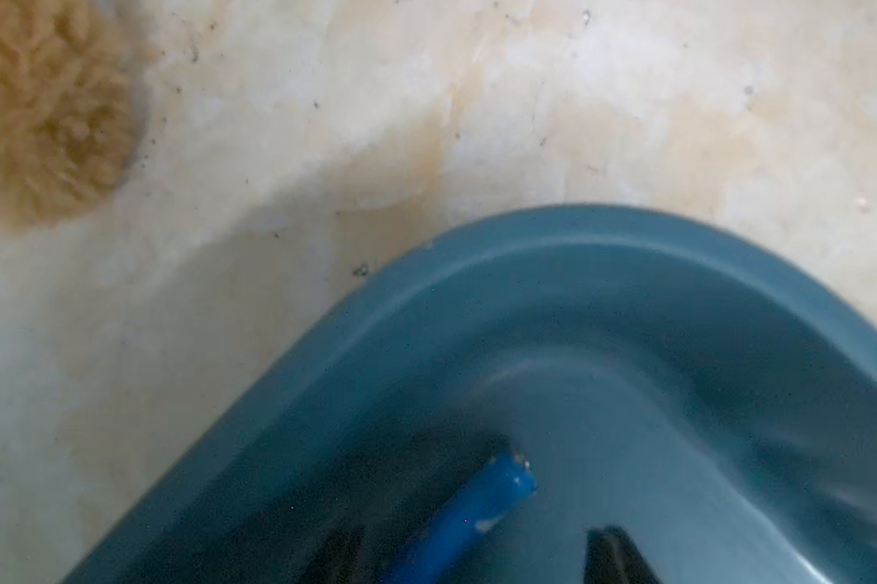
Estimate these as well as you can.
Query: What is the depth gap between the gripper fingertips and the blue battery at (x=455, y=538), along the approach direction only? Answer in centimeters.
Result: Only counting the approach direction, the blue battery at (x=455, y=538) is forward of the fingertip plane by 1.8 centimeters.
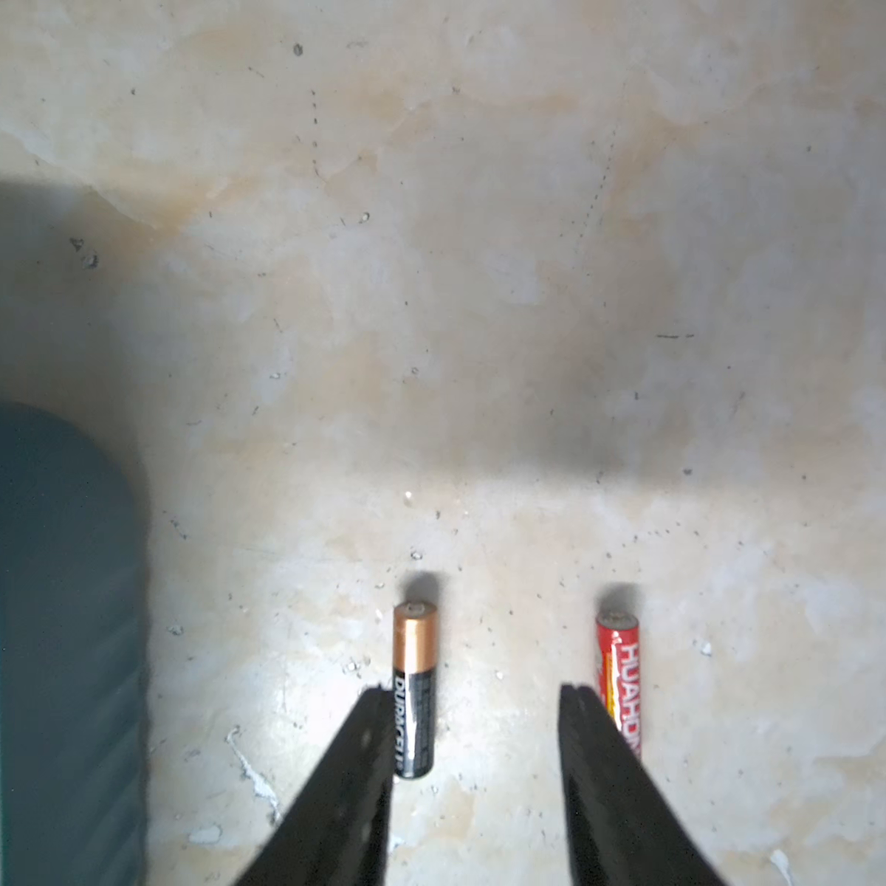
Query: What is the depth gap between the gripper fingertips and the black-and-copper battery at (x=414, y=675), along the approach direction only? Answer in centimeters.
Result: Only counting the approach direction, the black-and-copper battery at (x=414, y=675) is forward of the fingertip plane by 4.2 centimeters.
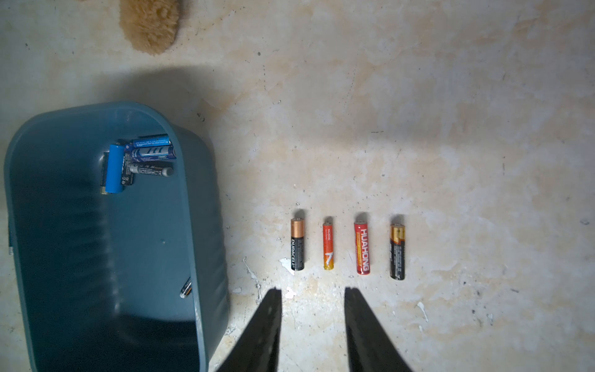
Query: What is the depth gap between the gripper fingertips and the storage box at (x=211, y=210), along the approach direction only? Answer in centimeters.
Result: Only counting the approach direction, the storage box at (x=211, y=210) is forward of the fingertip plane by 10.7 centimeters.
